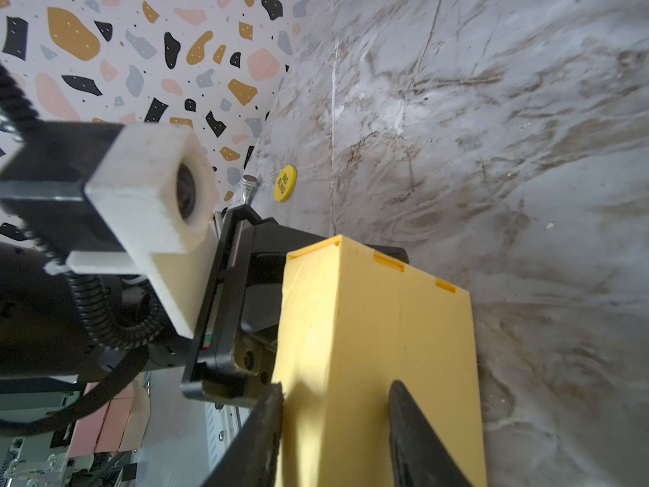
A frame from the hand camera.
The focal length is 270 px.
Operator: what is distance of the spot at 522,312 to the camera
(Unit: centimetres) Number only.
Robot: 13.2
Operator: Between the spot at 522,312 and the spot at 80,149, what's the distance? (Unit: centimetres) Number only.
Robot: 18.3
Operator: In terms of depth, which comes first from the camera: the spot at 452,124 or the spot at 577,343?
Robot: spot at 577,343
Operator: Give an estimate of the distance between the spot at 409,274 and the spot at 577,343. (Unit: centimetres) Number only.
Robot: 7.8
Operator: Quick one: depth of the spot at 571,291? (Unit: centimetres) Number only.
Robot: 11.9
